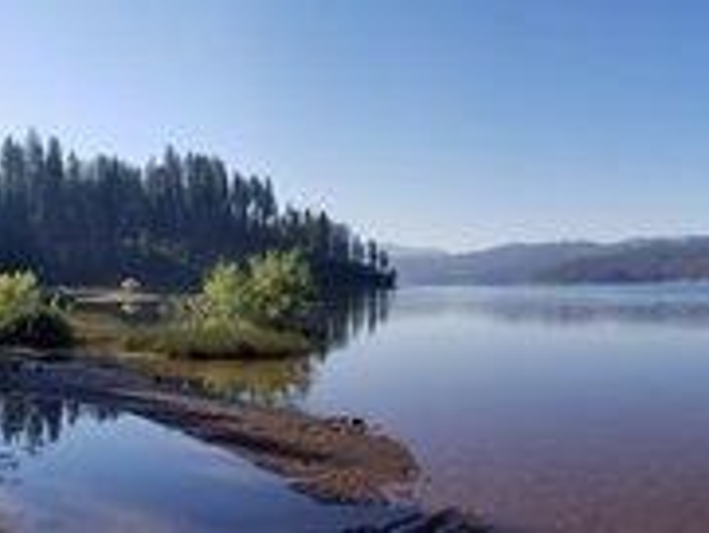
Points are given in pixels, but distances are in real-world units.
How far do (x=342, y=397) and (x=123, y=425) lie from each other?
1632 centimetres

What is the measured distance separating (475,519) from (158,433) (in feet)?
50.5

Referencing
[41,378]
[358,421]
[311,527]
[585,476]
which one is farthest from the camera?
[41,378]

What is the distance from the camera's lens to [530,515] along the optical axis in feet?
118

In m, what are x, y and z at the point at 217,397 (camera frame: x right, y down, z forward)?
(-4.09, 3.99, 61.06)

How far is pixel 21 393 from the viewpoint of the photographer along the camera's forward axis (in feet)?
194

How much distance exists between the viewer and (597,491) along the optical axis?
39598mm

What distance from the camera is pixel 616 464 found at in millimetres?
44492

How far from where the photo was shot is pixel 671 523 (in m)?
35.3

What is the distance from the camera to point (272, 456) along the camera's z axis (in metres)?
43.3

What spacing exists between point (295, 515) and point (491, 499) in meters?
5.40

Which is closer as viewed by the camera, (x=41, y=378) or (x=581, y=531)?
(x=581, y=531)

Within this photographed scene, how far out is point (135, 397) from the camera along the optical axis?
58.7 metres

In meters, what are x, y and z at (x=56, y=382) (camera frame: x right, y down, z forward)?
(-9.35, 3.68, 64.78)

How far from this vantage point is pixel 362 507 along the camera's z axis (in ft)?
116

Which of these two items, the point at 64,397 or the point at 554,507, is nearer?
the point at 554,507

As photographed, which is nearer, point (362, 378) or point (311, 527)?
point (311, 527)

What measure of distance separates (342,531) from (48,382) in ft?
110

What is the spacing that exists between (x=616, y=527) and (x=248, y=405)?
2463 cm

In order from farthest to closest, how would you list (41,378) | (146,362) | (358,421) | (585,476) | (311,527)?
1. (146,362)
2. (41,378)
3. (358,421)
4. (585,476)
5. (311,527)

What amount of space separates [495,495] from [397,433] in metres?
14.0

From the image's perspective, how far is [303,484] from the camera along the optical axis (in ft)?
126

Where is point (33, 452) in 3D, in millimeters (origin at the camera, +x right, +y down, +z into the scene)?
(-6834, 4018, 43967)
